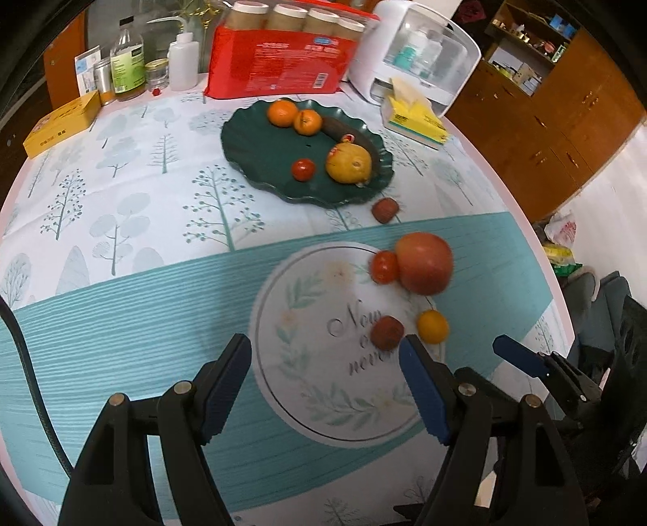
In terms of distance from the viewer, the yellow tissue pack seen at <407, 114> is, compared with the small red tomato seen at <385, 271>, farther.
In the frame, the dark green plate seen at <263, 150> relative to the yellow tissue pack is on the left.
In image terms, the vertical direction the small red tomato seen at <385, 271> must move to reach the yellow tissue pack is up.
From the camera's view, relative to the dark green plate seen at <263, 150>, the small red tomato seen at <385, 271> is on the right.
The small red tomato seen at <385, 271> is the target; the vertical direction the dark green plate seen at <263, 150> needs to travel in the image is down.
